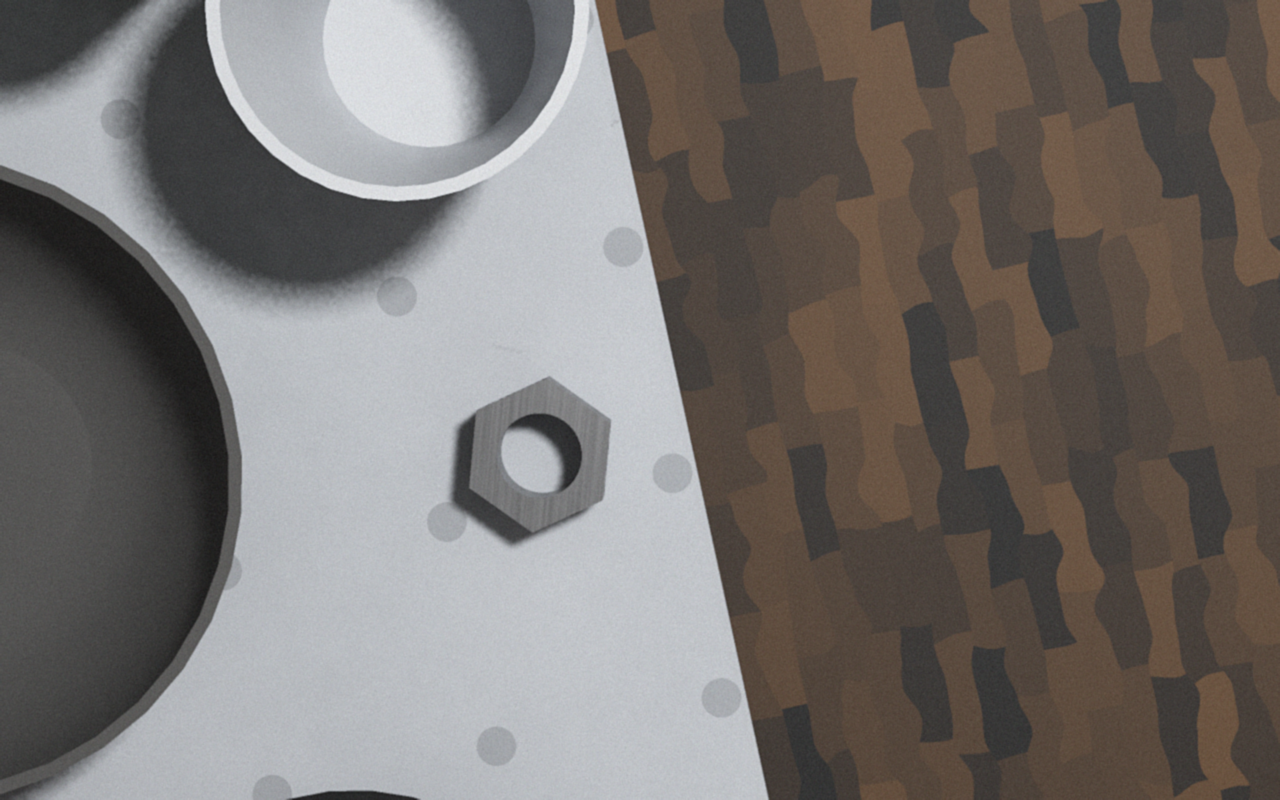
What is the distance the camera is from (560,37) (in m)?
0.623

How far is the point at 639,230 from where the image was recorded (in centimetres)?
68.5

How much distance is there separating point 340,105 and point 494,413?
83mm

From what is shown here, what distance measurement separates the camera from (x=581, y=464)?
670 mm

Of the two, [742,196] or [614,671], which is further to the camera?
[742,196]

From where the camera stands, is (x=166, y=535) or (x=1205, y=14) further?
(x=1205, y=14)

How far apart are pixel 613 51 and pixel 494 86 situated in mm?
778

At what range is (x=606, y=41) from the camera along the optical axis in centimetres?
144.9

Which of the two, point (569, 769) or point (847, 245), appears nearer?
point (569, 769)

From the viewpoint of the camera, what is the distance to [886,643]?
1.461 m

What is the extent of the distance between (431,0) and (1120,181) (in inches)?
32.56

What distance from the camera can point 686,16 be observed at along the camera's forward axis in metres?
1.448

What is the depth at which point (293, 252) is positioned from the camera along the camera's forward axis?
0.685 m

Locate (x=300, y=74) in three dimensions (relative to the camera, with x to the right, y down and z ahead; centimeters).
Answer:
(-7.9, -7.6, 65.4)

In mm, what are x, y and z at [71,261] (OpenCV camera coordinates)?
(-134, -33, 664)

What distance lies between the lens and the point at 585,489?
670 millimetres

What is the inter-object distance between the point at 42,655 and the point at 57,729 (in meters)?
0.028

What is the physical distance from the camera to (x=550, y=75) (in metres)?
0.625

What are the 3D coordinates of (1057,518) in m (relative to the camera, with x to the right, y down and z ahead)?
(0.217, 0.061, 1.457)

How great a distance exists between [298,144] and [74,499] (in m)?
0.126

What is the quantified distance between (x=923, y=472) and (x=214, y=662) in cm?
80.8
